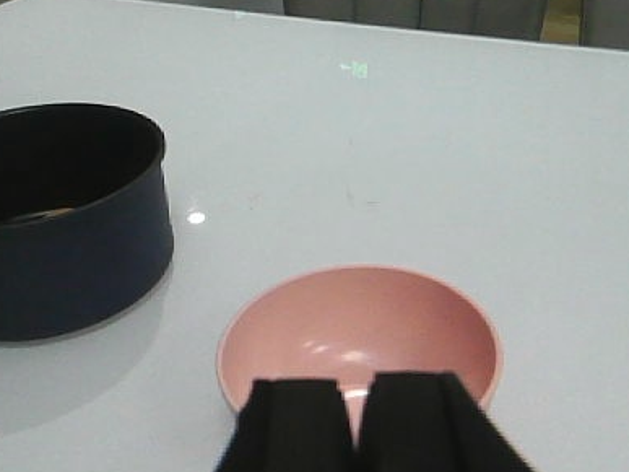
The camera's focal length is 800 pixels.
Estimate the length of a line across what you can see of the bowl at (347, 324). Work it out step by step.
Actual size ≈ 13.2 cm
Edges: (217, 373), (487, 322)
Size in the image = √((487 − 217)² + (373 − 322)²) = 275 px
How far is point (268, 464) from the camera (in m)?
0.09
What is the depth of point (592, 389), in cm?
43.1
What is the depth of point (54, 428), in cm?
42.0
